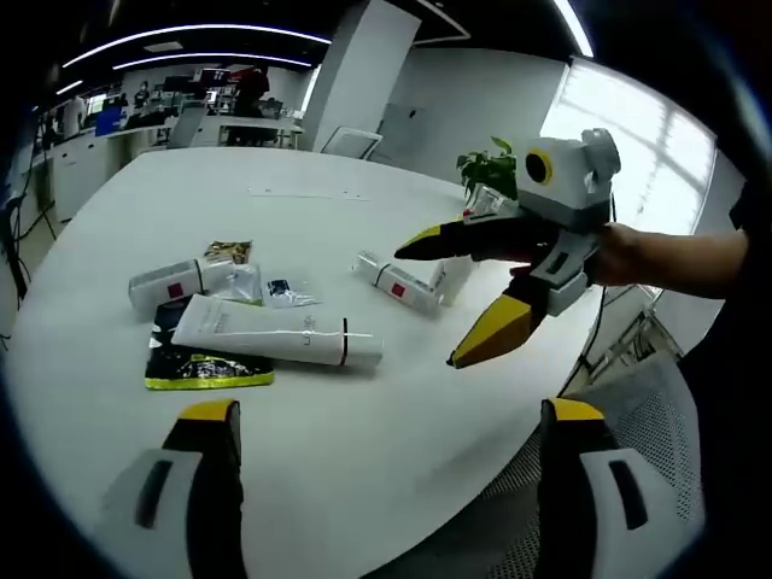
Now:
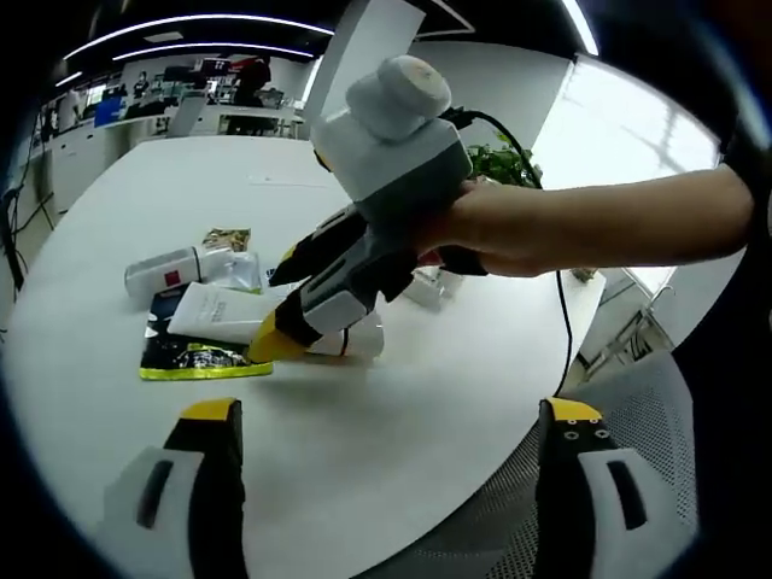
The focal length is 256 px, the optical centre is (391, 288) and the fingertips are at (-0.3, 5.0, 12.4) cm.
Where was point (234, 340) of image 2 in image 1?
[236, 351]
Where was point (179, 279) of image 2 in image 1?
[181, 291]
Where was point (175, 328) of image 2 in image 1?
[179, 339]
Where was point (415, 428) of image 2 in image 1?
[414, 435]
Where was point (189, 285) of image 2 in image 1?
[192, 297]
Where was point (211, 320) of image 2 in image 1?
[214, 331]
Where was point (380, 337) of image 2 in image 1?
[379, 346]
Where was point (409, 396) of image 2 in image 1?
[409, 403]
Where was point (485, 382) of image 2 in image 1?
[485, 389]
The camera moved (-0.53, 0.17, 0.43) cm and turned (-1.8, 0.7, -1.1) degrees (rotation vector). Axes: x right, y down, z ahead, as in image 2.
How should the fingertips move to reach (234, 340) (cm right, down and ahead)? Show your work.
Same point in image 1: (236, 351)
Lens distortion: too large to triangulate
Depth by eye ~ 17.4 cm
Right of the camera ~ -12.6 cm
Down from the camera ~ 4.2 cm
From the fingertips = (right, down, depth) - fingertips = (-12.6, 4.2, 17.4) - (-0.3, 5.0, 12.4) = (-12.3, -0.8, 5.0) cm
Would the fingertips close on that exact spot? no
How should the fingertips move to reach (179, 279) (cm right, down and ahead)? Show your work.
Same point in image 1: (181, 291)
Lens distortion: too large to triangulate
Depth by eye ~ 18.1 cm
Right of the camera ~ -20.3 cm
Down from the camera ~ -0.9 cm
From the fingertips = (right, down, depth) - fingertips = (-20.3, -0.9, 18.1) - (-0.3, 5.0, 12.4) = (-20.0, -5.9, 5.7) cm
Would the fingertips close on that exact spot? no
